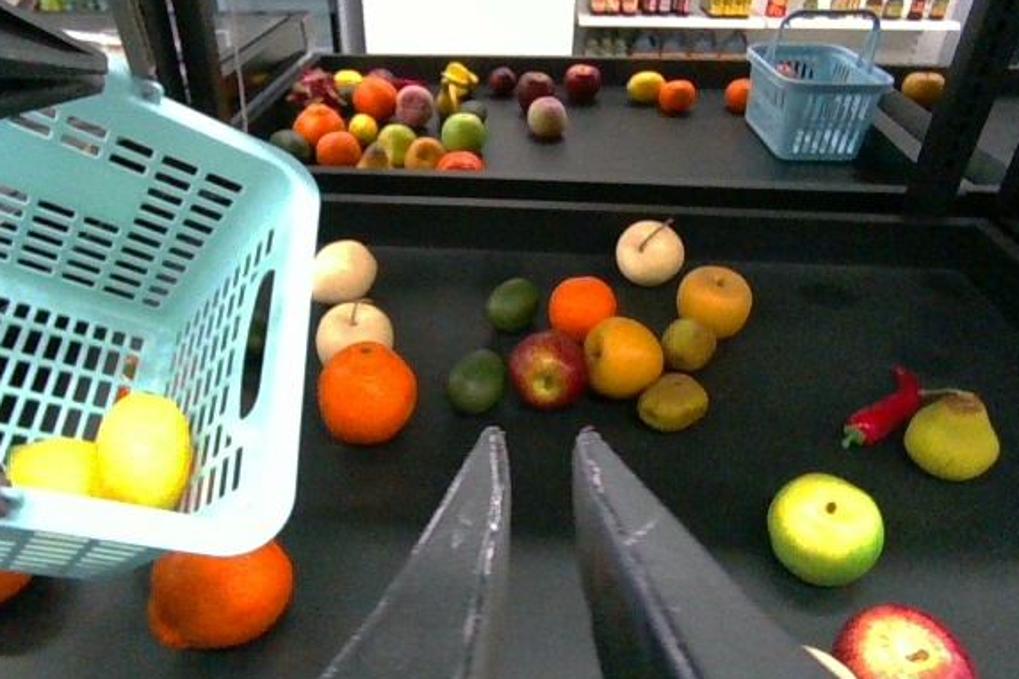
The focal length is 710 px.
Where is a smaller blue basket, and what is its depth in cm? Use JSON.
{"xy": [815, 102], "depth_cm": 131.2}
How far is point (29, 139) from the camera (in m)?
0.452
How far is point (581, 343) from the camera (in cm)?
82.8
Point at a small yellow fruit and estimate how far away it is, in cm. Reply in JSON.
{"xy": [690, 344], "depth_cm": 78.2}
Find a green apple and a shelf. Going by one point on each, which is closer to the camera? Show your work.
Green apple: at (823, 526), depth ≈ 55.1 cm
Shelf: at (761, 432), depth ≈ 71.5 cm
Comparison: 55.1 < 71.5
Answer: green apple
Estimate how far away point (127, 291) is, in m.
0.557
